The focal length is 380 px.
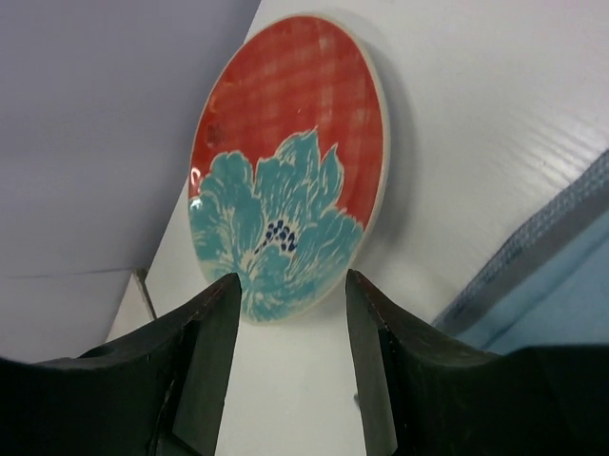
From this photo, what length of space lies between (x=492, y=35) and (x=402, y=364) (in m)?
0.177

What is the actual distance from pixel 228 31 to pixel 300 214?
0.719ft

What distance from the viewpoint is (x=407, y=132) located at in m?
0.207

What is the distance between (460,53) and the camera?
189 mm

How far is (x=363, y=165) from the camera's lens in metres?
0.200

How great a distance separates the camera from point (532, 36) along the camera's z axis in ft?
0.540

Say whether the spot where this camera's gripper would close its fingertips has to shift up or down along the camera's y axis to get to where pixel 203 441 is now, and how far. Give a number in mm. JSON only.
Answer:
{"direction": "down", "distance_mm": 34}

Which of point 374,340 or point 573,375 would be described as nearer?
point 573,375

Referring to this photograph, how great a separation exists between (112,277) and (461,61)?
0.482 meters

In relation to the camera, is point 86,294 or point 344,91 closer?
point 344,91

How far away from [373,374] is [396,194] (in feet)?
0.446

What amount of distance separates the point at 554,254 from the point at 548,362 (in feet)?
0.451

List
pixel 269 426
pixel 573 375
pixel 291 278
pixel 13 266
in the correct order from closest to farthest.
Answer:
pixel 573 375 < pixel 291 278 < pixel 269 426 < pixel 13 266

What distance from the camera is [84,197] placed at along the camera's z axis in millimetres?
403

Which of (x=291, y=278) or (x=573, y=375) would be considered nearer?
(x=573, y=375)

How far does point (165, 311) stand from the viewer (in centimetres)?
42.1

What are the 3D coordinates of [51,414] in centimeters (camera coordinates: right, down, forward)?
(-3.1, 2.2, 4.5)

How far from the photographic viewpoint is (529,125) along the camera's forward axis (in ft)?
0.534

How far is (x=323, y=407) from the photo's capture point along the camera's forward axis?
24.1cm

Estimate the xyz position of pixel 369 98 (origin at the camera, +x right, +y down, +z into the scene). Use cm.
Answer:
(3.3, -6.9, 19.4)

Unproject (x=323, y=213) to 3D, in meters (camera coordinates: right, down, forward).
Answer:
(0.010, -0.011, 0.231)

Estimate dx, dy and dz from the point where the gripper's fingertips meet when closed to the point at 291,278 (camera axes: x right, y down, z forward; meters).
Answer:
(-0.004, 0.012, 0.095)

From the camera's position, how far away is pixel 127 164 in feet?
1.315

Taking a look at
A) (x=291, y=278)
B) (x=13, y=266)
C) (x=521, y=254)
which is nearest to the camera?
(x=521, y=254)

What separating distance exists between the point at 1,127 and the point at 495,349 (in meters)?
0.408

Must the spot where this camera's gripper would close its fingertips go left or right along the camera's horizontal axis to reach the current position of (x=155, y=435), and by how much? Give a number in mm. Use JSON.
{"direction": "left", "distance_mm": 22}

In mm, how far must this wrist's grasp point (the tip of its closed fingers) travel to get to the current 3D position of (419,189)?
93
